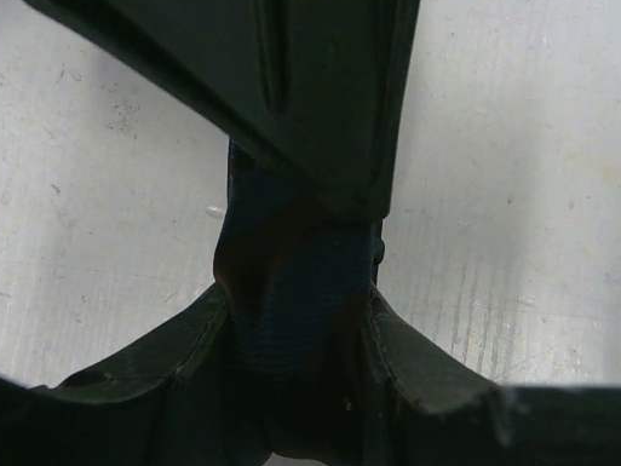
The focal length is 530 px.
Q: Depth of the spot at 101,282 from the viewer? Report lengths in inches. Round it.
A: around 6 inches
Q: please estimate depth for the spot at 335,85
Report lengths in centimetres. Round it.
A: around 10 centimetres
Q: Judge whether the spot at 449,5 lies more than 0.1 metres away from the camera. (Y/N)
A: Y
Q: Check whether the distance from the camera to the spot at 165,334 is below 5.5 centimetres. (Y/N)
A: N
